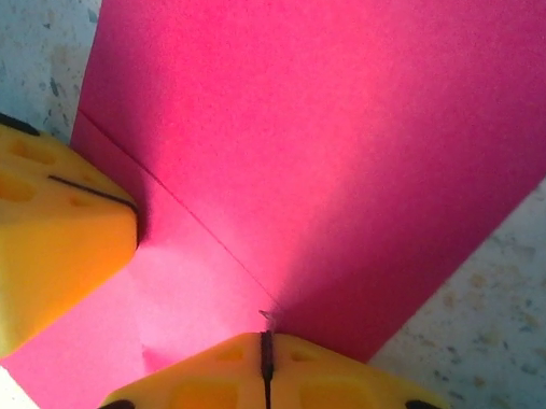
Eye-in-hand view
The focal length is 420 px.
how far away is the surface at [427, 300] from the surface at [200, 328]
(in millimeters) Just the number.

59

Estimate depth: the surface at [432, 243]. (in millimeters) Just the number.

70

How far from the camera would you say the surface at [452, 223] is in millimeters? Just the number.

68

Is the surface at [200, 328] more distant from the camera than 170 millimeters?

No.

Compute the depth of the surface at [427, 300] in camera coordinates. (in millimeters) Just the number.

73

